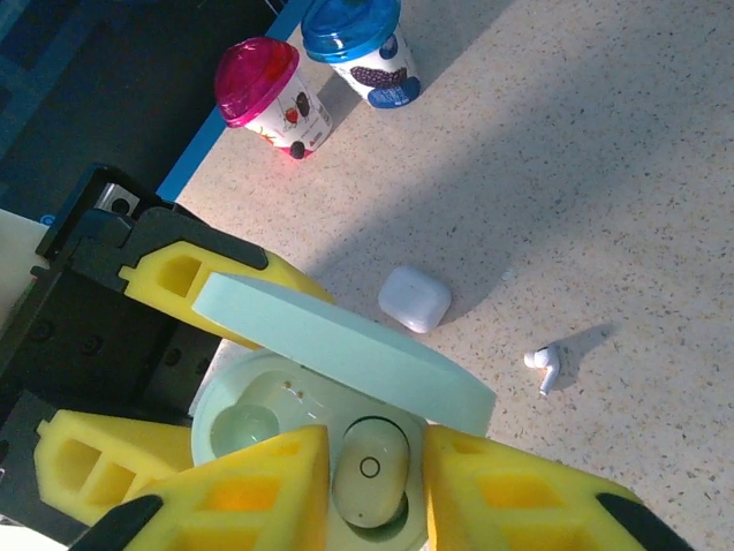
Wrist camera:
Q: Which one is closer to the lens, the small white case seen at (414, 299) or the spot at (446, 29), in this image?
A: The small white case seen at (414, 299) is in front.
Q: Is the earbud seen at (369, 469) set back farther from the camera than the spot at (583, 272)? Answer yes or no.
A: no
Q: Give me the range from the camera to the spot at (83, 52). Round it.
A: Around 54 cm.
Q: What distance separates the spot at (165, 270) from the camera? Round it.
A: Somewhere near 12 cm.
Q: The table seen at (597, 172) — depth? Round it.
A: Depth: 35 cm.
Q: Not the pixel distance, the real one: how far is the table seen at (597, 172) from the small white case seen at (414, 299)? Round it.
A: Looks like 17 cm.
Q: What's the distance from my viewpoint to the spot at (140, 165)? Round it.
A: The spot at (140, 165) sits about 65 cm away.
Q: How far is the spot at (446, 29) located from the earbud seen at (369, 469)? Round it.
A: I get 50 cm.
